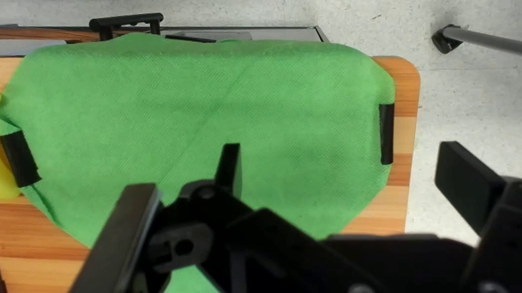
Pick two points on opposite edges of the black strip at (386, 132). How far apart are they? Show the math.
Actual size ≈ 5.3 cm
Edge pixels: (386, 104), (386, 164)
Apparent size = 164 - 104 = 60 px
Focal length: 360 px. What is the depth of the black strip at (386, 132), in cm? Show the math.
Depth = focal length × actual size / apparent size = 360 × 5.3 / 60 = 31.8 cm
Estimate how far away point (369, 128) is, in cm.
31.1
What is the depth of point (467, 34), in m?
0.737
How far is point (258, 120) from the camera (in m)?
0.315
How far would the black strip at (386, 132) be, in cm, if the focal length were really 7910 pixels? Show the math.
Depth = focal length × actual size / apparent size = 7910 × 5.3 / 60 = 698.7 cm
